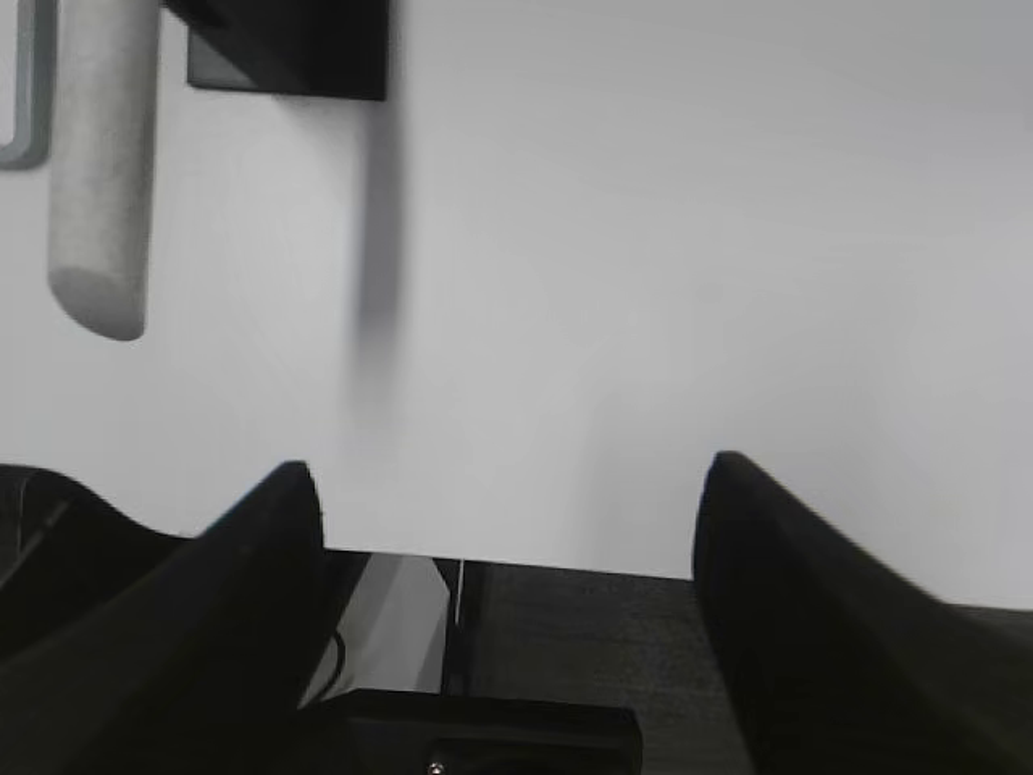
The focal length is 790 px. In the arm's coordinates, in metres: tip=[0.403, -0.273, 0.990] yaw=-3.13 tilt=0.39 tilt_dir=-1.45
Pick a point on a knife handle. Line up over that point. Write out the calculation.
Knife handle: pixel (99, 180)
Where the gripper would land: (523, 401)
Error right in the image ≈ -0.091 m
Error up in the image ≈ 0.062 m
Image right, in the arm's axes = (cos(yaw), sin(yaw)) = (cos(-3.13), sin(-3.13)) = (-1.000, -0.012)
Image up, in the arm's axes = (-sin(yaw), cos(yaw)) = (0.012, -1.000)
Move = error right · image right + error up · image up = -0.091 · (-1.000, -0.012) + 0.062 · (0.012, -1.000) = (0.092, -0.061) m
New position = tip + move = (0.403, -0.273) + (0.092, -0.061) = (0.495, -0.334) m
Distance to move = √(0.092² + (-0.061)²) = 0.110 m
Lined up to begin with (within 0.02 m)? 0.110 ≥ 0.02, so no
